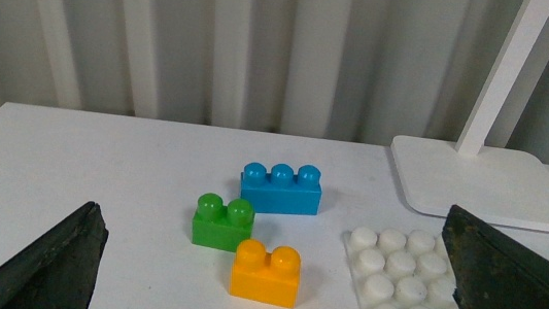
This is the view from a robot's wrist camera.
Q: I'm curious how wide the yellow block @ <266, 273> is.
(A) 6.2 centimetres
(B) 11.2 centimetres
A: (A) 6.2 centimetres
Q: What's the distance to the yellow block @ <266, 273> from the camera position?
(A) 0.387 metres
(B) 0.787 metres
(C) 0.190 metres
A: (A) 0.387 metres
